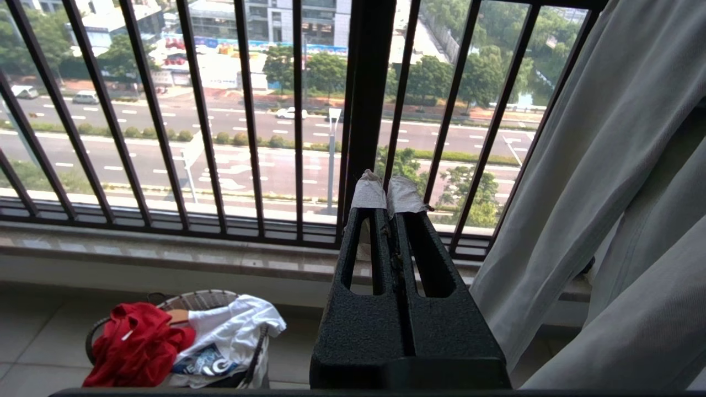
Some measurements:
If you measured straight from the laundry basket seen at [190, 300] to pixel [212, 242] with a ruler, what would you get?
10.4 inches
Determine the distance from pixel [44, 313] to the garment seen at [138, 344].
32.1 inches
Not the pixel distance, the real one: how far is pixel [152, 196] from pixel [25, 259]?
19.3 inches
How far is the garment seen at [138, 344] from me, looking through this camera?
30.4 inches
